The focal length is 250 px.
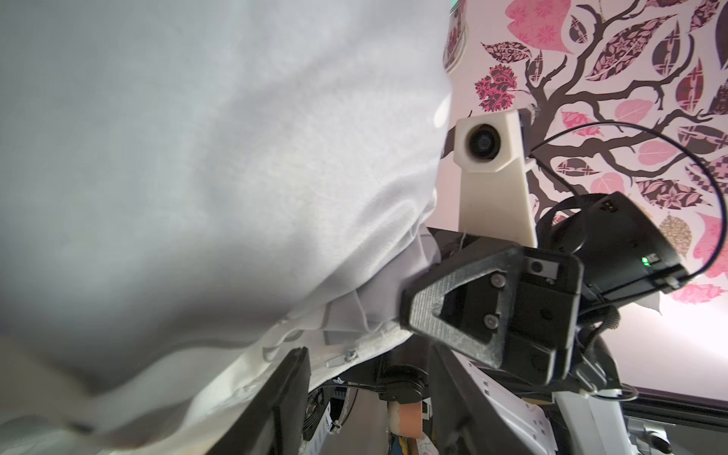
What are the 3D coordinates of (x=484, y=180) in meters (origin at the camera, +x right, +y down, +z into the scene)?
(0.079, -0.026, 0.166)

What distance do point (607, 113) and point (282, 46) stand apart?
0.75 metres

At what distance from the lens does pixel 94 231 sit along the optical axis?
0.148 ft

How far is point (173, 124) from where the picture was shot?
0.145ft

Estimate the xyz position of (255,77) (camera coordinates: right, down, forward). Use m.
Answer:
(-0.020, -0.025, 0.047)

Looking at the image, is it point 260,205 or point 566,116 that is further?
point 566,116

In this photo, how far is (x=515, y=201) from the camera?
15.8 centimetres

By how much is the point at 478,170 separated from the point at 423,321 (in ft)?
0.33

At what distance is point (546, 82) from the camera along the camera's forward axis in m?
0.56

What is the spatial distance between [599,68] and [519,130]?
0.60 meters

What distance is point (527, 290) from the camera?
0.15 m

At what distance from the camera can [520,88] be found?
1.872 feet

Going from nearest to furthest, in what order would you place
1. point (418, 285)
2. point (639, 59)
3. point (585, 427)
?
point (418, 285) → point (585, 427) → point (639, 59)

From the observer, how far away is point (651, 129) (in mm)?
520

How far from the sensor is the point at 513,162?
0.15m

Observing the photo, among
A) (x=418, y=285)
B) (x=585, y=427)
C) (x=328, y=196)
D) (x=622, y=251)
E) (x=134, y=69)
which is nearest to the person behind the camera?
(x=134, y=69)

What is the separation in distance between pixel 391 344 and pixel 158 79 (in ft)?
0.36

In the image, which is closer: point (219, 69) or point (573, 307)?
point (219, 69)

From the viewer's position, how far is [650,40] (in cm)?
50.0

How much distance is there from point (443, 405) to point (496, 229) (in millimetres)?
119

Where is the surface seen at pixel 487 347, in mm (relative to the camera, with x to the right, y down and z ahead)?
(66, 63, 137)

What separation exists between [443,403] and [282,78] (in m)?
0.10

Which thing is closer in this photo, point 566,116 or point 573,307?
point 573,307
